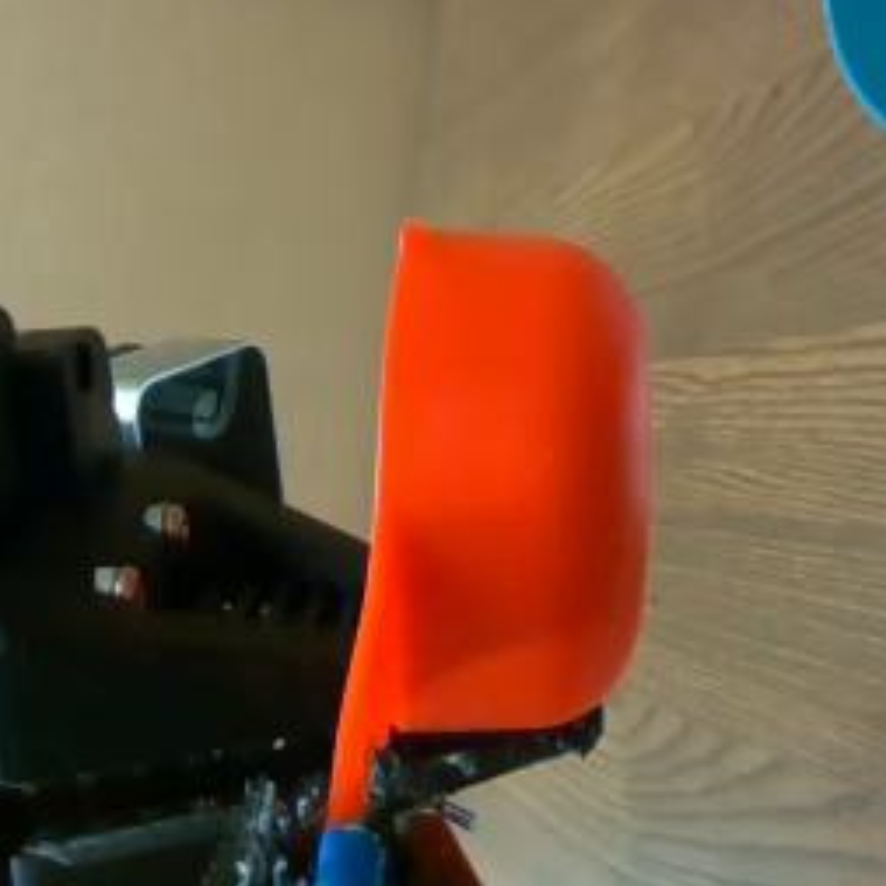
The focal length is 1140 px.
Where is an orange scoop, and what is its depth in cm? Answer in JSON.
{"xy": [513, 414], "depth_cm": 9.8}
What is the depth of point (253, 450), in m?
0.229
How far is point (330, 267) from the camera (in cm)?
94.9
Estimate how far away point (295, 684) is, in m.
0.137
